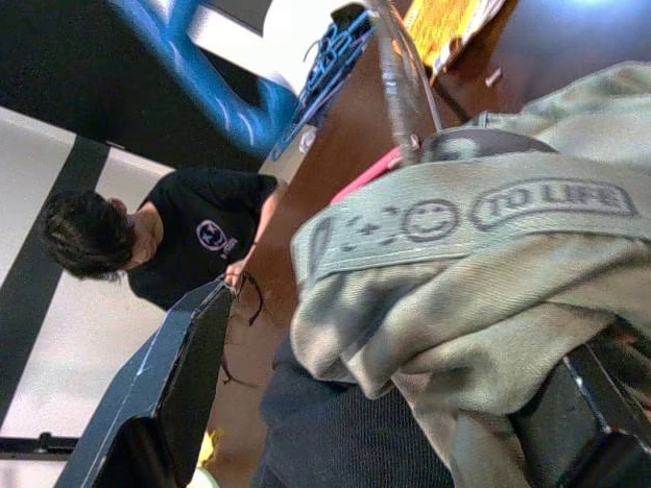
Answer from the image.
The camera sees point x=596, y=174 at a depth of 92 mm.
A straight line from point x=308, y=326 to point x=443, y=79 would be 287 mm long.
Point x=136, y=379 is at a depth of 72 mm.
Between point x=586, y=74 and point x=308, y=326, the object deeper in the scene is point x=586, y=74.
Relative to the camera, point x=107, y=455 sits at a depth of 61 mm.
